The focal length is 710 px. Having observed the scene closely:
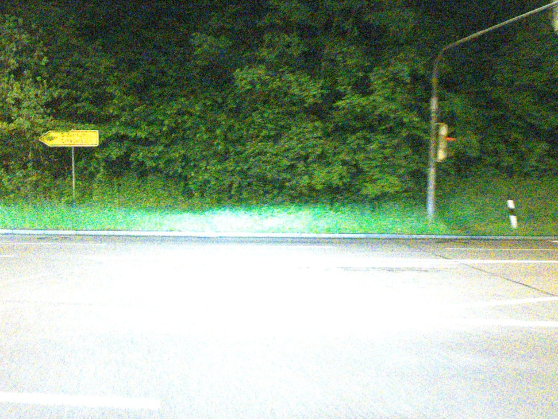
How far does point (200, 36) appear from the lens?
23.0 m

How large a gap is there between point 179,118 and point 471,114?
34.4ft

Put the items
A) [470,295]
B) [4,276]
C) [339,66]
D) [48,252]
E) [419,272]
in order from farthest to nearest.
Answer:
1. [339,66]
2. [48,252]
3. [419,272]
4. [4,276]
5. [470,295]

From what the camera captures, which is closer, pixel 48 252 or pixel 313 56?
pixel 48 252

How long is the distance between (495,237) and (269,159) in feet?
24.8

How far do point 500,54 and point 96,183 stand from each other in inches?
633

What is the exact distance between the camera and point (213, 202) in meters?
24.8

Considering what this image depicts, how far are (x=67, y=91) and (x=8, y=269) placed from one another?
11995 millimetres

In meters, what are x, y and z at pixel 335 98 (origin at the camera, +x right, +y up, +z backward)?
(1.97, 3.72, -25.27)

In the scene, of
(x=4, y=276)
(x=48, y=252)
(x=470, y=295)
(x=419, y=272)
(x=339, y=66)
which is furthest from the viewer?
(x=339, y=66)

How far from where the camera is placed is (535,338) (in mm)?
7831

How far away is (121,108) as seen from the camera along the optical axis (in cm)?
2657

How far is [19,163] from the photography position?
24.9m

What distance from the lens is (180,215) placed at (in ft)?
73.8

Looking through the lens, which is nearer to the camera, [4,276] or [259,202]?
[4,276]

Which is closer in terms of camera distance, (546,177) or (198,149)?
(198,149)

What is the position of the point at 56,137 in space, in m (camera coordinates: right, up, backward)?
(-7.46, 2.29, -23.57)

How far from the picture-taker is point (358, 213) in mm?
23403

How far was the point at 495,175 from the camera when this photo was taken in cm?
2767

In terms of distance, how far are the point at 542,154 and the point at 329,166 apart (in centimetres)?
925

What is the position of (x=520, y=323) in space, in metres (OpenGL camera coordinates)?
(2.84, -1.28, -8.63)

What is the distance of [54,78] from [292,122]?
843cm

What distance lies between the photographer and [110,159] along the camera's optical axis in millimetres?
24675
